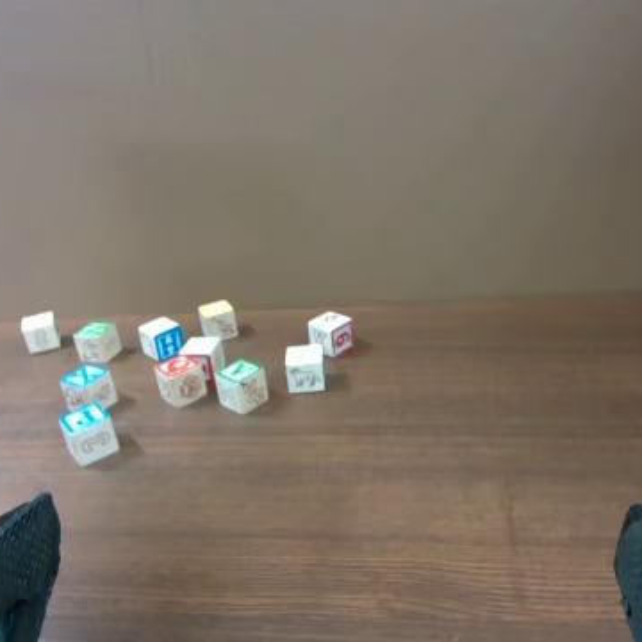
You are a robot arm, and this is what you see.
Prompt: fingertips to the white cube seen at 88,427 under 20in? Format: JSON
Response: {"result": true}

